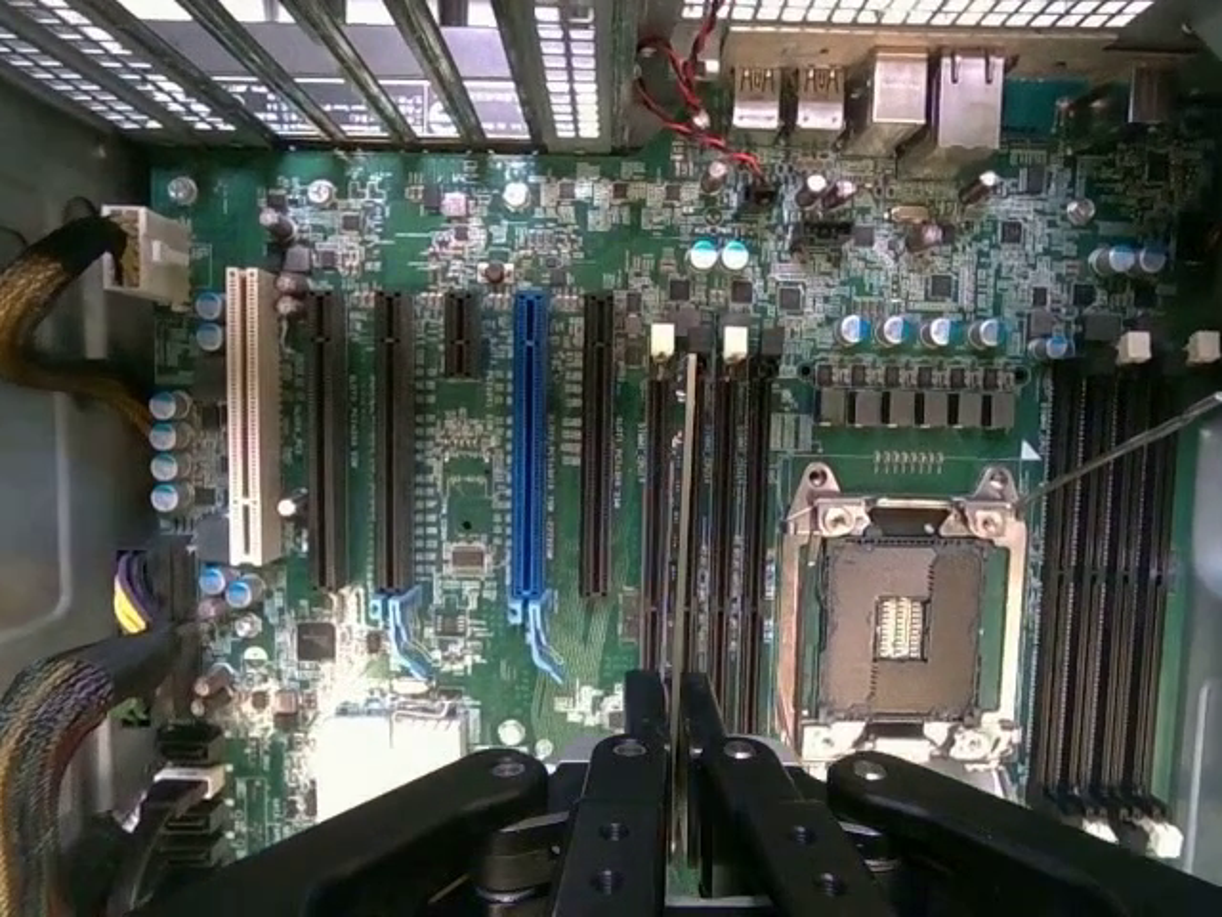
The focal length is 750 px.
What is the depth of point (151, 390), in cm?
22.7
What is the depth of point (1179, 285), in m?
0.227
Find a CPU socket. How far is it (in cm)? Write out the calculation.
Pixel: (904, 619)
Edge pixels: (778, 616), (1020, 621)
Apparent span = √((1020 − 778)² + (621 − 616)²) = 242 px
True span ≈ 7.6 cm
Distance from the camera = focal length × true span / apparent span = 750 × 7.6 / 242 = 23.6 cm
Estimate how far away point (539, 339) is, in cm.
21.7
